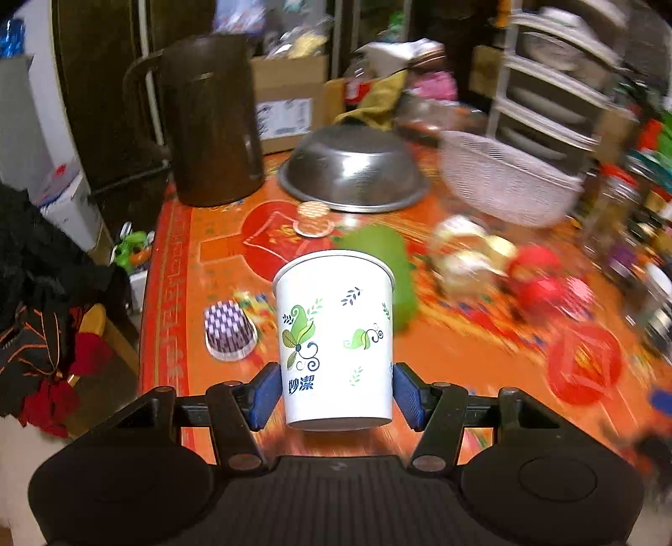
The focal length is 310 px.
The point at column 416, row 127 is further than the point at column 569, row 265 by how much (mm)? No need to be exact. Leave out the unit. 217
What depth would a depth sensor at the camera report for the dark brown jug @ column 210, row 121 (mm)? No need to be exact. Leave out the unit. 357
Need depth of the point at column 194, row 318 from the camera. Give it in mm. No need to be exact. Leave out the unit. 304
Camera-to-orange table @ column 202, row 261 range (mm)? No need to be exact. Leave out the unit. 362
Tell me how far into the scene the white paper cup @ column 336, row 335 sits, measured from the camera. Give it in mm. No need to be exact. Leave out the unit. 132
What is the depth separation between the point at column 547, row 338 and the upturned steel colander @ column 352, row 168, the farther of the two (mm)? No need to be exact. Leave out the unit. 123
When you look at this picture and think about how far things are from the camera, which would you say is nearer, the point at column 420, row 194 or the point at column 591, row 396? point at column 591, row 396
